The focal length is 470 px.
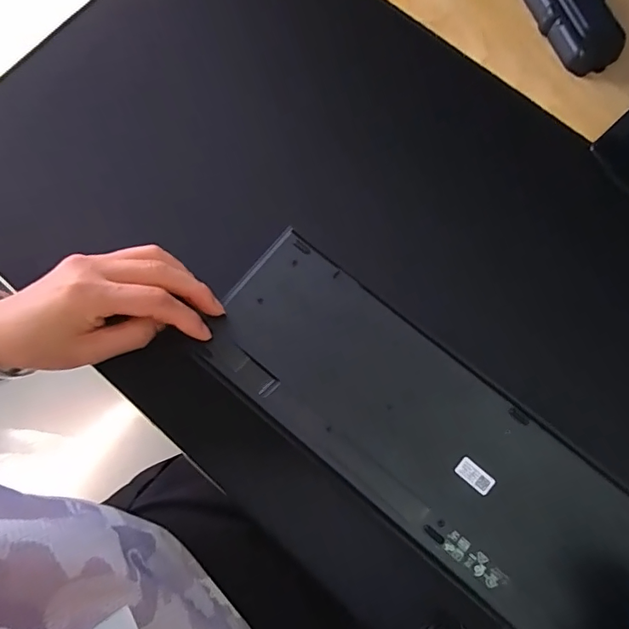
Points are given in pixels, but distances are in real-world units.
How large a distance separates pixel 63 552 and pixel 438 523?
21.6cm

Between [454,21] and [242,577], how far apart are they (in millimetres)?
539

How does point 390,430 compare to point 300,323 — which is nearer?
point 390,430

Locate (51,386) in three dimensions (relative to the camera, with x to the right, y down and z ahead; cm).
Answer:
(-58.1, 16.7, 109.5)

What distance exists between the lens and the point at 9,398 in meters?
1.067

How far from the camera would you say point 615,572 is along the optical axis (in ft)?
0.954

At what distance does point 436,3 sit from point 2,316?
44.4 centimetres

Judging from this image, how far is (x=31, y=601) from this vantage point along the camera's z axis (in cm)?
22.9

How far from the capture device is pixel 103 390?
1.135 meters

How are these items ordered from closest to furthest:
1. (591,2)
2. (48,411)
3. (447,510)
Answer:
(447,510)
(591,2)
(48,411)

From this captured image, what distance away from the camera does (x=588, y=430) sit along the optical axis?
430 mm

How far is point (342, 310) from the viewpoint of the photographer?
351 millimetres

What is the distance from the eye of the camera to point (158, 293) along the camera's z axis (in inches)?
12.47

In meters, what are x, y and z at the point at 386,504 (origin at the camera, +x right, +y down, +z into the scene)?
(0.048, 0.126, 0.301)

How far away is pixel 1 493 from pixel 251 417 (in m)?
0.156

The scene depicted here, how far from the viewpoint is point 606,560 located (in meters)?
0.296

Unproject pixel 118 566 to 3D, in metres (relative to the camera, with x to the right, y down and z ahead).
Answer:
(-0.107, 0.139, 0.260)

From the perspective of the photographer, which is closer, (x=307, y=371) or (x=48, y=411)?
(x=307, y=371)

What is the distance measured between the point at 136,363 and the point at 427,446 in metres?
0.212

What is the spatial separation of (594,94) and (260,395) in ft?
1.236

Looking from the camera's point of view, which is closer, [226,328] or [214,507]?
[226,328]

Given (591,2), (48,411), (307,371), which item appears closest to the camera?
(307,371)

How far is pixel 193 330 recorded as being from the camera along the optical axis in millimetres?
332
